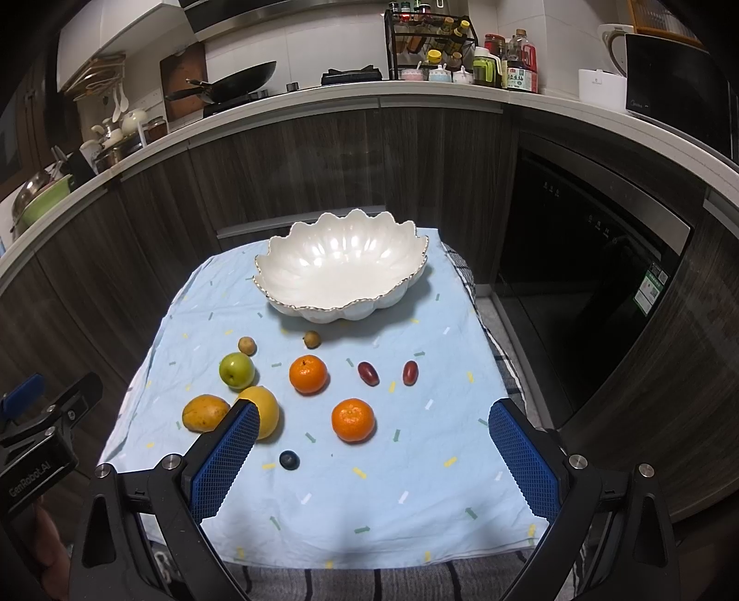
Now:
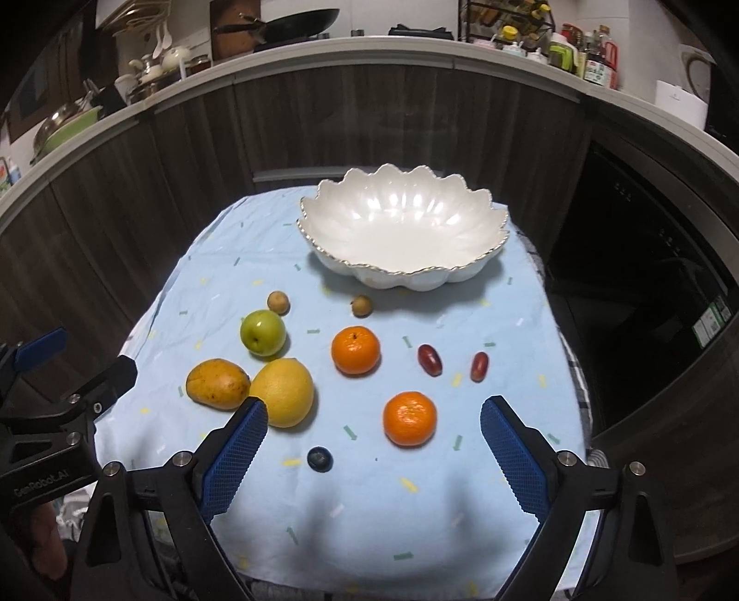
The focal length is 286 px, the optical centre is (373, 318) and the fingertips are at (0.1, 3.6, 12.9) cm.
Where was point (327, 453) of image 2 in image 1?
[294, 454]
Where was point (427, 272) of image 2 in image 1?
[355, 304]
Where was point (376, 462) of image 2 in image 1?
[332, 457]
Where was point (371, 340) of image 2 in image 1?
[317, 364]
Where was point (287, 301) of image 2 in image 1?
[253, 344]
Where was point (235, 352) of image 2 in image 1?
[218, 389]
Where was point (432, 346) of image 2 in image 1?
[368, 363]
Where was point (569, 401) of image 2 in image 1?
[497, 389]
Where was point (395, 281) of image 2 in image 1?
[333, 315]
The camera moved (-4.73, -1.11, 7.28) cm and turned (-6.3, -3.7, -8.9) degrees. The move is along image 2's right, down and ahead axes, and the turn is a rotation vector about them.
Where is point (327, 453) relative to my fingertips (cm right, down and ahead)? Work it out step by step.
Match in image 1: (294, 454)
Lens distortion: too large to triangulate
Depth ≈ 21.6 cm
Right of the camera ≈ -3.8 cm
Down from the camera ≈ 11.1 cm
From the fingertips = (right, down, depth) − fingertips = (-3.8, 11.1, 21.6) − (0.1, 3.6, 12.9) = (-3.9, 7.5, 8.7) cm
Between the fingers? no
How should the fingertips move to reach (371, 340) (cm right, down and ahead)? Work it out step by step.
Match in image 1: (317, 364)
Lens distortion: small
With the camera's turn undone = (317, 364) rotated by (6.3, 3.7, 8.9) degrees = (332, 324)
Shift in x = 332 − 371 = -39 px
Pixels from centre = 332 − 373 = -41 px
Depth = (focal length × move right − pixels from centre × move ahead) ÷ shift = (286 × (-4.73) − (-41) × 7.28) ÷ (-39) = (-1352.78 − (-298.48)) ÷ (-39) = -1054.3 ÷ (-39) = 27.0 cm
Right of the camera = (x − centre x) × depth ÷ focal length = (371 − 373) × 27.0 ÷ 286 = -0.2 cm
Down from the camera = (y − centre y) × depth ÷ focal length = (340 − 318) × 27.0 ÷ 286 = 2.1 cm
From the fingertips = (right, down, depth) − fingertips = (-0.2, 2.1, 27.0) − (0.1, 3.6, 12.9) = (-0.3, -1.5, 14.1) cm
Between the fingers? no
